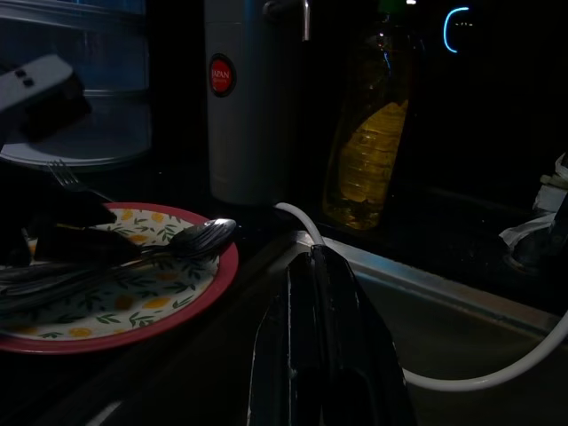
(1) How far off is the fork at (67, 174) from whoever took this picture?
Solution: 19.2 in, roughly.
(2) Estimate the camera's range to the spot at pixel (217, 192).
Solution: Its depth is about 18.7 in.
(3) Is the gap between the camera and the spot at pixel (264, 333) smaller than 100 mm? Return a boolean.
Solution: true
